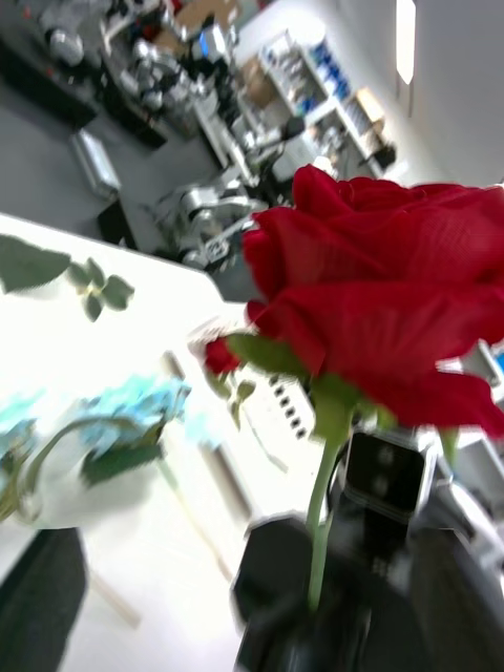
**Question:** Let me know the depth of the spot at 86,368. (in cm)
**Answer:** 50.5

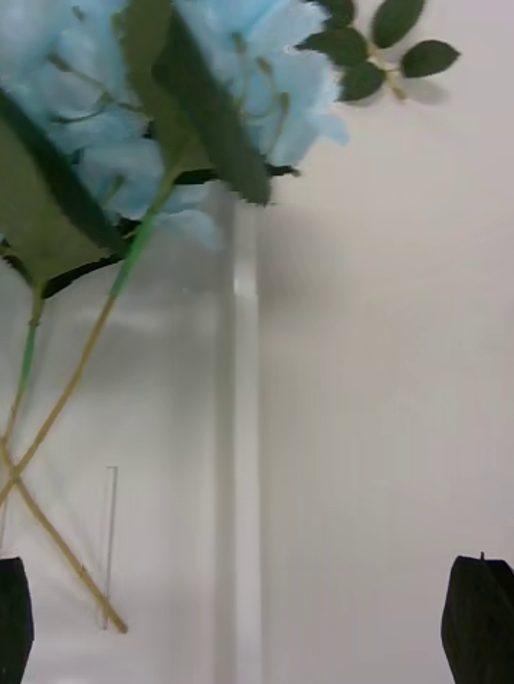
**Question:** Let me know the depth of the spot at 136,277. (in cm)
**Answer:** 32.1

